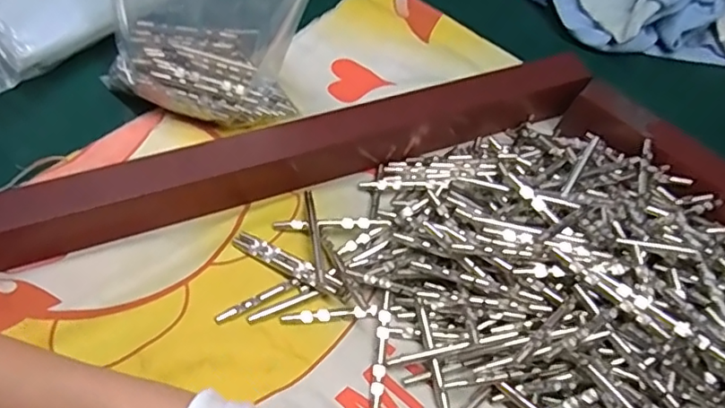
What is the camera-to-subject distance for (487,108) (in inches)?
15.60

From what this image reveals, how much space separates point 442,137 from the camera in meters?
0.40

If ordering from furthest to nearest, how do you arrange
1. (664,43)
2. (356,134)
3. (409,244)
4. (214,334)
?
(664,43) > (356,134) > (409,244) > (214,334)

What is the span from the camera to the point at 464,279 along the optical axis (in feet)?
1.03

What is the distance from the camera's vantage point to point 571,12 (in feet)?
1.69

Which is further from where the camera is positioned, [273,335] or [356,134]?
[356,134]

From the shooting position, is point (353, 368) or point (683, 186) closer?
point (353, 368)

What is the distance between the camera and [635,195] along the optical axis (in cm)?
36.8

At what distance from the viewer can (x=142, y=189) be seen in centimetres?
29.3

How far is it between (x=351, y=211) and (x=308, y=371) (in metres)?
0.11

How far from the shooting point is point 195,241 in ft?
1.04

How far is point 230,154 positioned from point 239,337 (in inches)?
4.07

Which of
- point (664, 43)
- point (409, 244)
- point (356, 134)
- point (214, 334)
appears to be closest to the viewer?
point (214, 334)

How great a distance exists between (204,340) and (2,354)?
0.330ft

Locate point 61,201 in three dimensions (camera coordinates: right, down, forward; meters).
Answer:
(-0.158, -0.002, 0.276)

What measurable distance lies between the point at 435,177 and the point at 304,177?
0.275 feet

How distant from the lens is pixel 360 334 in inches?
12.37

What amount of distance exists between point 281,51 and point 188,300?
16.6 centimetres

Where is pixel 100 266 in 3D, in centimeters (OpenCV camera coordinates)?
(-14.4, 3.5, 29.1)

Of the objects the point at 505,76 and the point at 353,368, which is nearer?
the point at 353,368

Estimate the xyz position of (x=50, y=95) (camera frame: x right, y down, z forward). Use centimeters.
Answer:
(-21.5, -7.5, 36.5)

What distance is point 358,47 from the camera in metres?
0.45

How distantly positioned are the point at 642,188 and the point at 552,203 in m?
0.06
